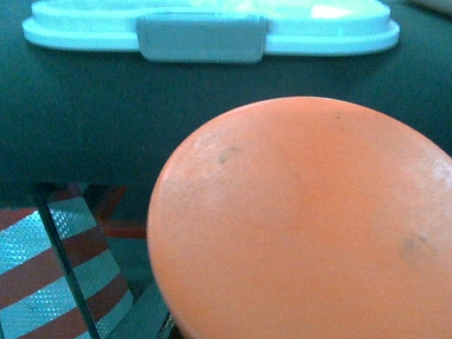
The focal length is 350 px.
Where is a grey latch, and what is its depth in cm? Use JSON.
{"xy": [201, 38], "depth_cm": 16.5}
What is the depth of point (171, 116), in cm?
17.9
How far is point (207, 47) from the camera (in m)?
0.168
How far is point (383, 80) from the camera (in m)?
0.182
